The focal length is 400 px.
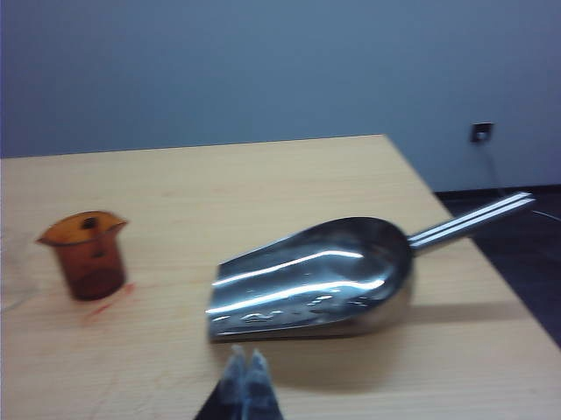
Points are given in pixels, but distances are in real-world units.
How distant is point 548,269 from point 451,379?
1511mm

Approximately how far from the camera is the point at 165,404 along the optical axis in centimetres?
26.0

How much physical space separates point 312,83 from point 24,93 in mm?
1076

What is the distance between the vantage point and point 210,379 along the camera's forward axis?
276 millimetres

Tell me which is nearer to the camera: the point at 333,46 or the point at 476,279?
the point at 476,279

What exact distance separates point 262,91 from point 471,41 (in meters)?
0.847

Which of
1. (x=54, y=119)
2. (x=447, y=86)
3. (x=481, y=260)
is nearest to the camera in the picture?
(x=481, y=260)

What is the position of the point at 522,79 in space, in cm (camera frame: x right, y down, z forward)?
(100.2, -54.8, 169.0)

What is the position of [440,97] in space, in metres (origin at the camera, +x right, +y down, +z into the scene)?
(0.657, -0.473, 1.699)

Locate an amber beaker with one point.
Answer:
[88, 254]

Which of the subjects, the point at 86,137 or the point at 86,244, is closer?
the point at 86,244

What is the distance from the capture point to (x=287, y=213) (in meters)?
0.477

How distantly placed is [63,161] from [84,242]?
42.3cm

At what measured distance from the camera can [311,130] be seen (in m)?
1.700

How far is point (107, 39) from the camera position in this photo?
139.8cm

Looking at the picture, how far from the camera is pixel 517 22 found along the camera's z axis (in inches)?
61.37

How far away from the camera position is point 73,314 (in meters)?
0.341

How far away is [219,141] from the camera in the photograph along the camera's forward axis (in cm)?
164.0

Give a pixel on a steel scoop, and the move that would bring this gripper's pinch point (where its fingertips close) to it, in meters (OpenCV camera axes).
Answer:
(316, 283), offset (0.034, 0.026, 0.237)
